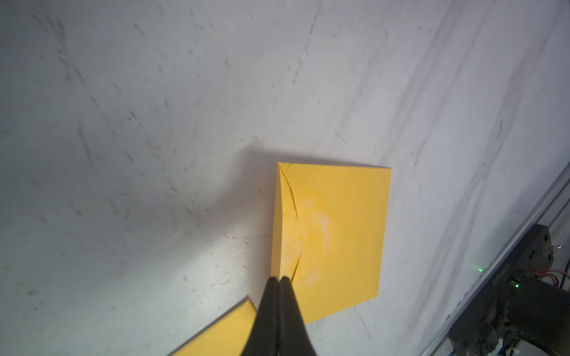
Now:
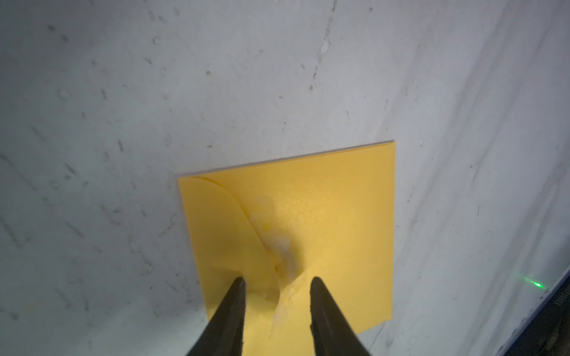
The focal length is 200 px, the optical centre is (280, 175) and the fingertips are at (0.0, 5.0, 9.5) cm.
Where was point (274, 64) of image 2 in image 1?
[270, 63]
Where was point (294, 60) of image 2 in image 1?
[282, 63]
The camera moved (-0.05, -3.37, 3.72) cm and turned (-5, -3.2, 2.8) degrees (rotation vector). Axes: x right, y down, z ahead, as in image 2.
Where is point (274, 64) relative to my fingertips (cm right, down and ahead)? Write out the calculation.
In image 1: (270, 63)
Lens distortion: small, but non-square pixels can throw off triangulation
Depth by eye ≈ 8.5 cm
Right of the camera ≈ -0.2 cm
Down from the camera ≈ -4.4 cm
Offset = (right, down, depth) − fingertips = (-0.2, -4.4, 8.5) − (0.0, 5.0, 9.5) = (-0.2, -9.4, -1.0) cm
Between the fingers? no
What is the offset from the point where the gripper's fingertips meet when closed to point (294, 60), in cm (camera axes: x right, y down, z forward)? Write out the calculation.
In image 1: (282, 63)
Lens distortion: small, but non-square pixels can throw off triangulation
Depth by eye ≈ 8.7 cm
Right of the camera ≈ 0.6 cm
Down from the camera ≈ -4.7 cm
Offset = (right, down, depth) − fingertips = (0.6, -4.7, 8.7) − (0.0, 5.0, 9.5) = (0.6, -9.7, -0.8) cm
Between the fingers? no
